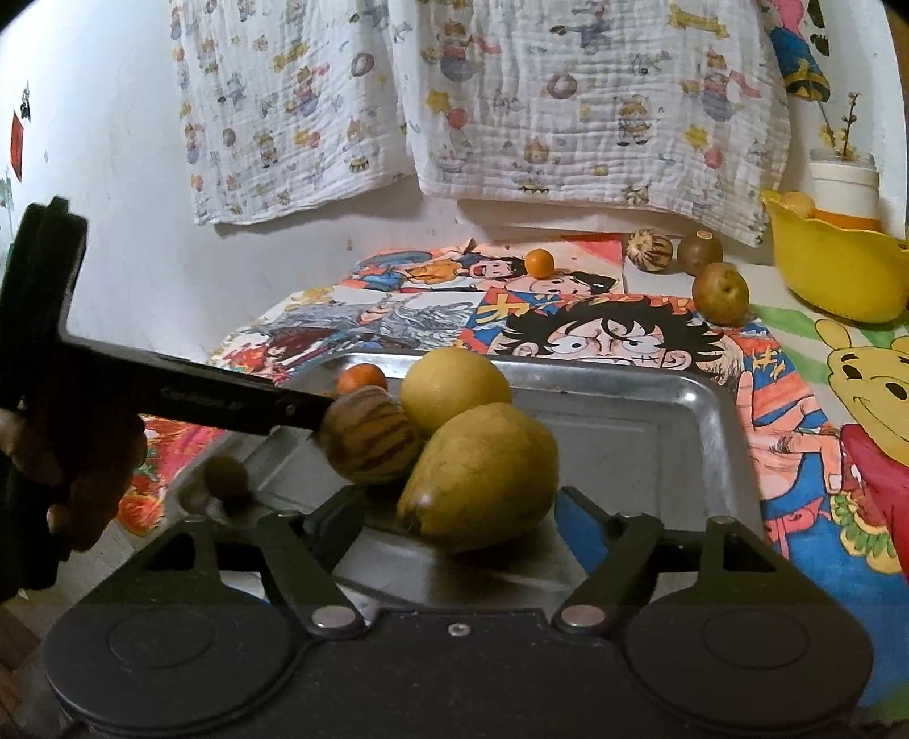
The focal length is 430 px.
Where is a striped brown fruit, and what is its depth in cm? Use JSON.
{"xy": [367, 440], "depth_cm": 19.3}
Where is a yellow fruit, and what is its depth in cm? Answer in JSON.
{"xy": [449, 381], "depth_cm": 20.6}
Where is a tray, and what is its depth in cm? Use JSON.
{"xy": [654, 442], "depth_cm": 21.1}
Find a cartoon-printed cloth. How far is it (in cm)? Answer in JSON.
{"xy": [639, 103], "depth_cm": 36.5}
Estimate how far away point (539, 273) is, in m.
0.448
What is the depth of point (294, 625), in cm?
5.1
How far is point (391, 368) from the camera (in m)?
0.318
